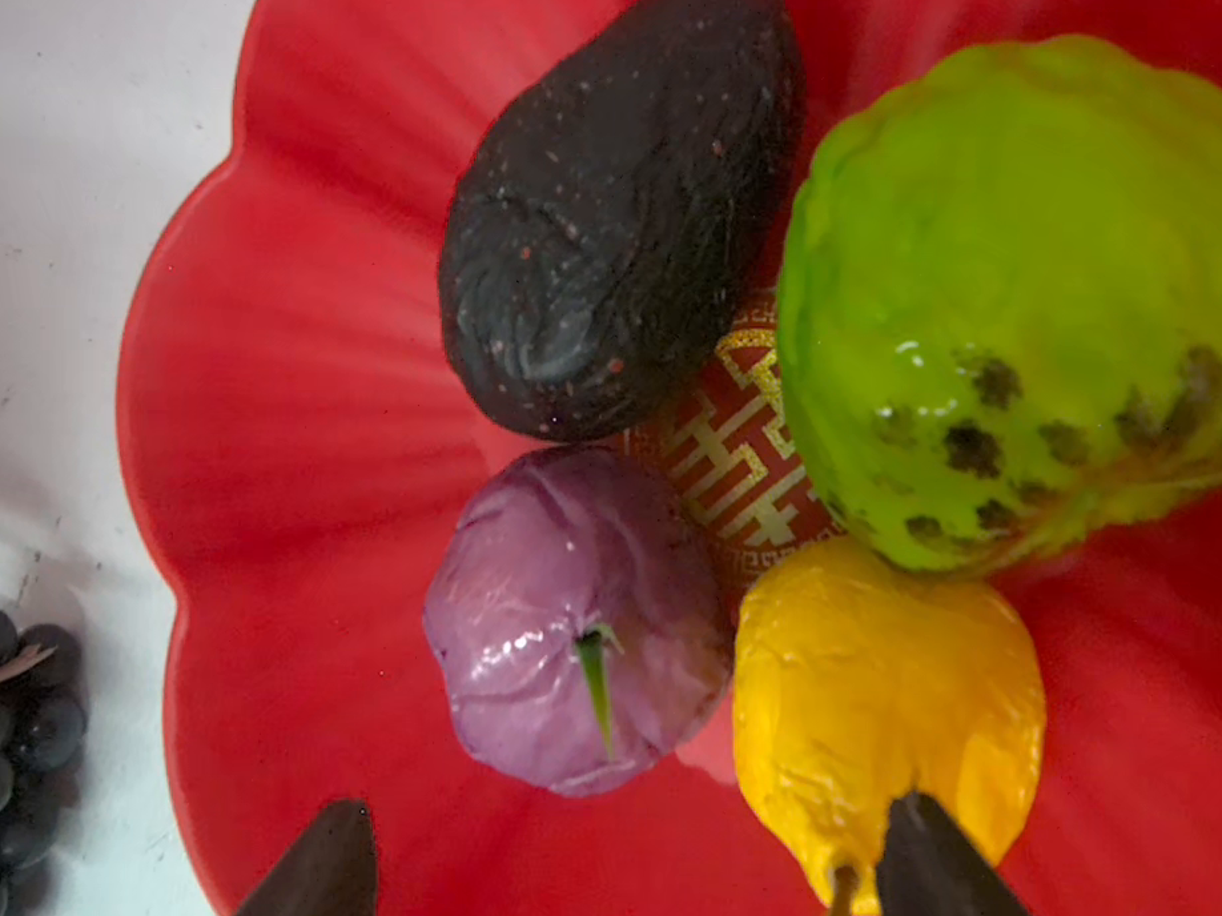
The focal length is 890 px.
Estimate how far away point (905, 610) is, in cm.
14.2
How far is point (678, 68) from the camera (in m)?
0.156
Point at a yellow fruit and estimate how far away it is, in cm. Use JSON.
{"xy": [881, 688], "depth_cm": 13.5}
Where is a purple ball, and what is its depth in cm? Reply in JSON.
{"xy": [575, 622], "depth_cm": 14.7}
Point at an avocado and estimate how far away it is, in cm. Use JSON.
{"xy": [615, 203], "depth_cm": 15.1}
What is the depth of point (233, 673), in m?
0.186
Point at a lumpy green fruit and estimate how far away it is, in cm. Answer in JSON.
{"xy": [1048, 289], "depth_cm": 10.7}
